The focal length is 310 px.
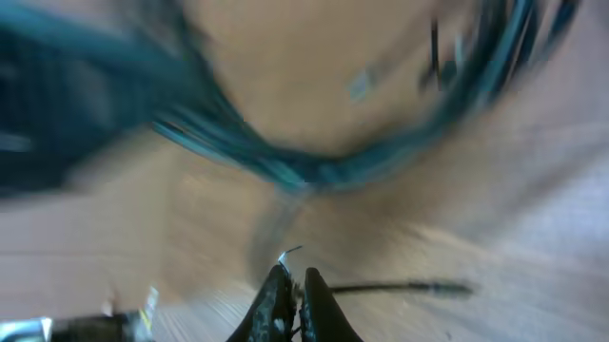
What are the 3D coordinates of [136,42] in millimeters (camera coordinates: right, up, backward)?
(-53, 40, -97)

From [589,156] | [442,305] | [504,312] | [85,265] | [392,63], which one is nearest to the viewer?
[589,156]

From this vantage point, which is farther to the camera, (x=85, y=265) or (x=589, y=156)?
(x=85, y=265)

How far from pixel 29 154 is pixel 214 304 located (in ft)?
1.931

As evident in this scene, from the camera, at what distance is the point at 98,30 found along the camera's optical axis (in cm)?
9.4

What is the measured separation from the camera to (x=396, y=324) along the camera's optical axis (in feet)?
1.070

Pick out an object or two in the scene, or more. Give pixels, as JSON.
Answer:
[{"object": "thin loose strand", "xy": [400, 287]}]

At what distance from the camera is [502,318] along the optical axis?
0.850ft

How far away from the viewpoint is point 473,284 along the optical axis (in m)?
0.280

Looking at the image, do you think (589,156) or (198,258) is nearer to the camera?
(589,156)

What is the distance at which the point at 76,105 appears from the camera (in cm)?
9.1

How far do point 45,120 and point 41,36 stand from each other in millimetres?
24

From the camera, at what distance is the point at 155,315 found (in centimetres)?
80.9

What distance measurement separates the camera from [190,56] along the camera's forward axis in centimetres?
10.5

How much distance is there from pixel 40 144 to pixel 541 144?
33.0 centimetres

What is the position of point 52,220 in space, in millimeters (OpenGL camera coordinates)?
(-558, -116, -685)

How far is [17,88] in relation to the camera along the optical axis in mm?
86

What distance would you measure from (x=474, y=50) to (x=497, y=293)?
0.237 meters
